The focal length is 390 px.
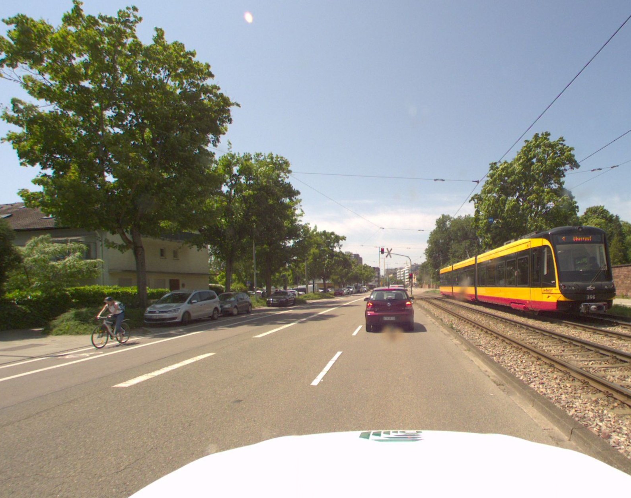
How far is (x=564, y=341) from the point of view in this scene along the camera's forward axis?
8903 mm

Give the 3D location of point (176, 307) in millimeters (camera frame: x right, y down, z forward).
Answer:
(-6271, 2759, 19352)

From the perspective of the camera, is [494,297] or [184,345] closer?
[184,345]

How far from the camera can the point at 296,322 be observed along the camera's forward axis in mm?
16939

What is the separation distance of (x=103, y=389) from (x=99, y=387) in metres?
0.09

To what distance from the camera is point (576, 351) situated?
7.45 m

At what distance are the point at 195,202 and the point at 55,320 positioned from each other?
339 inches

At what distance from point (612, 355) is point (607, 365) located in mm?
881

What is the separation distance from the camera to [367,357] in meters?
7.84

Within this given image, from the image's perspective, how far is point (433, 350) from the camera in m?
8.21

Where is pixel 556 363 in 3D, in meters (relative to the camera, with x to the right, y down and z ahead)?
(4.40, 2.04, 6.24)

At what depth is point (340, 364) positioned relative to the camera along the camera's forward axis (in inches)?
288

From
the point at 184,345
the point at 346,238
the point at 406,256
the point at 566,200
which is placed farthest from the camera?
the point at 346,238

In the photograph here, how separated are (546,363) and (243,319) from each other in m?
17.5

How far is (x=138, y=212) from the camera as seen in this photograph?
72.6 feet

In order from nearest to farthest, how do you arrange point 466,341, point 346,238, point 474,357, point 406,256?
point 474,357 → point 466,341 → point 406,256 → point 346,238

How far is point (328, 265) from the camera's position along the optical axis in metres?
72.6

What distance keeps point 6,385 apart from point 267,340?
5453mm

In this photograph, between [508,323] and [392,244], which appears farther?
[392,244]

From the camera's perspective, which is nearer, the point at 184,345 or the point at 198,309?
the point at 184,345

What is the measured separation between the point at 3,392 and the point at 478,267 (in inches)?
926

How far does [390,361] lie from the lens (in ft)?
23.9

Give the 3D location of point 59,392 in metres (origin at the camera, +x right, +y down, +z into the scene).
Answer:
(-3.77, 2.17, 6.47)
